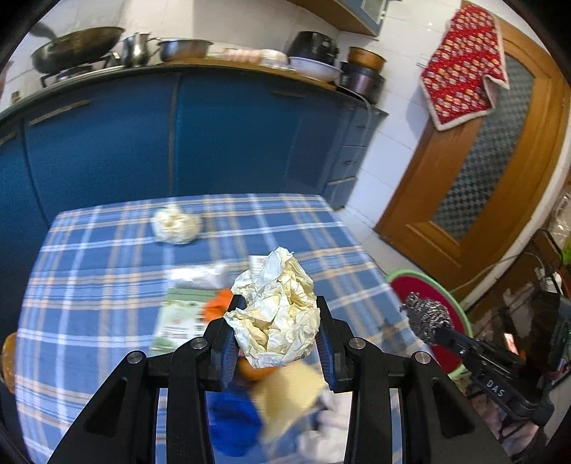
**Question:** Which one is less deep in the scene, the point at <286, 326> or the point at <436, 298>?
**Answer:** The point at <286, 326>.

**Question:** depth of the point at <351, 291>
**Answer:** 29.6 centimetres.

**Question:** does the camera sit more than 6.1 centimetres from the point at <288, 281>
True or false?
**Answer:** True.

**Question:** How far off is the point at <397, 84> from whoever took this picture?
**Answer:** 94.4 centimetres.

